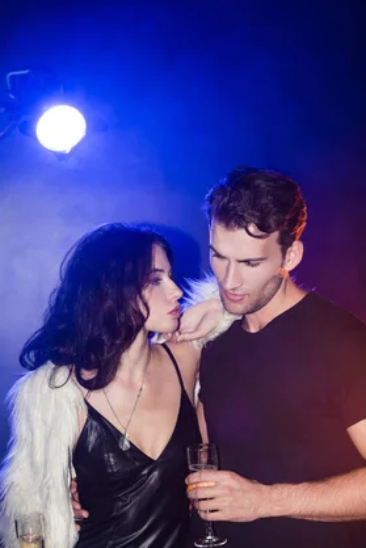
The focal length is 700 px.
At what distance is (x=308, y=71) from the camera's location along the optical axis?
3.37 meters

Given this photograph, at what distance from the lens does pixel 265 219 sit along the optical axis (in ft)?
7.40

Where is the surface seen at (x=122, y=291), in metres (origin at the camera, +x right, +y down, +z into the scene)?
(-0.20, 0.06, 2.35)

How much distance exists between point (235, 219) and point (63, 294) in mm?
647

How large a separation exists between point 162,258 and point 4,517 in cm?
102

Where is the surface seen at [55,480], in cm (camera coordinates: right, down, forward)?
(-41, 66, 221)

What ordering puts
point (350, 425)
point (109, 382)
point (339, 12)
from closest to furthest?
point (350, 425)
point (109, 382)
point (339, 12)

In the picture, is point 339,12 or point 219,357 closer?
point 219,357

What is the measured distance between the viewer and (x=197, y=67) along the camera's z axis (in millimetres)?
3521

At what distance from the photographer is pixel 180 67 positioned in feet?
11.6

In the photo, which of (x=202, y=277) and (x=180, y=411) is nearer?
(x=180, y=411)

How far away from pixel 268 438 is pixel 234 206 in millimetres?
739

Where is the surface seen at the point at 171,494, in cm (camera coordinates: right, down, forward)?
(-4, 71, 222)

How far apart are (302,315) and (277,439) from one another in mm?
393

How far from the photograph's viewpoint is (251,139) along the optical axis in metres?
3.44

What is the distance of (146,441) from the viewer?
2240 mm

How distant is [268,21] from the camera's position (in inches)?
135

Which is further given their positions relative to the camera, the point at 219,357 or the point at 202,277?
the point at 202,277

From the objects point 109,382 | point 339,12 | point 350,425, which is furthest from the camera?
point 339,12

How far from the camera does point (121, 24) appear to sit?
3582 millimetres

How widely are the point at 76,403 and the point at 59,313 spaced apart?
13.2 inches

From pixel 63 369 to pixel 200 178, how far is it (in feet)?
4.91

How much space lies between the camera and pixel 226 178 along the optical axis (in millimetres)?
2377
